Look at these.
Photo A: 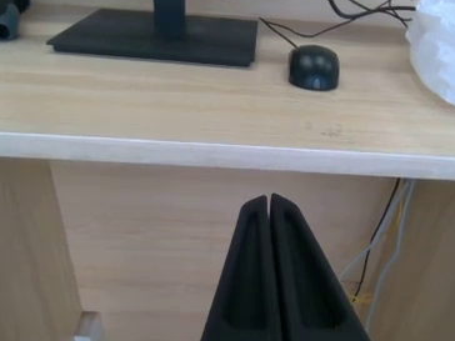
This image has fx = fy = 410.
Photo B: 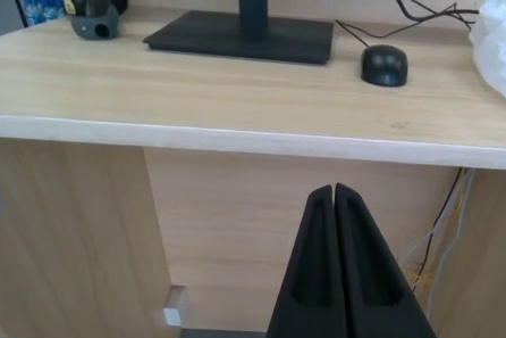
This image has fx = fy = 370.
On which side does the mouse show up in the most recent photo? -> right
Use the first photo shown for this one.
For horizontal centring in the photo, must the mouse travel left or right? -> left
